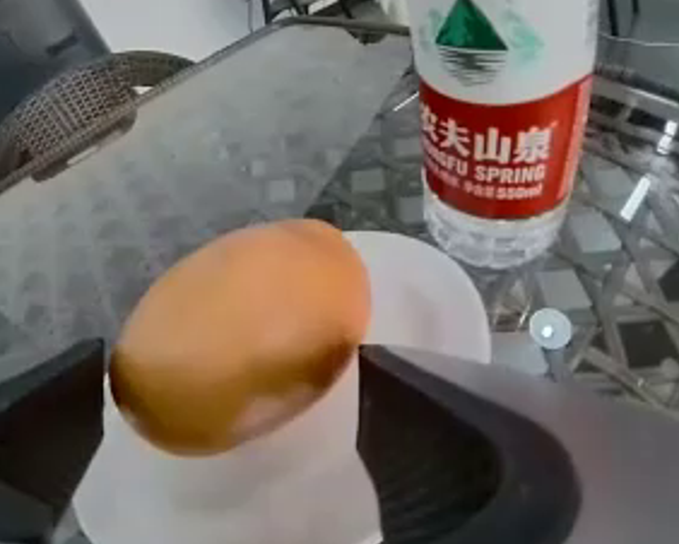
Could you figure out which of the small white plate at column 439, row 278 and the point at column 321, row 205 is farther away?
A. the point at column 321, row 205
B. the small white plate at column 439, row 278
A. the point at column 321, row 205
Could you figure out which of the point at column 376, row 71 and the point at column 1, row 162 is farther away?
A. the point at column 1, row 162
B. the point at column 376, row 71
A. the point at column 1, row 162
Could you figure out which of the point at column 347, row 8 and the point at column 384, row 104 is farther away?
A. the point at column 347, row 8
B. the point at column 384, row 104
A. the point at column 347, row 8
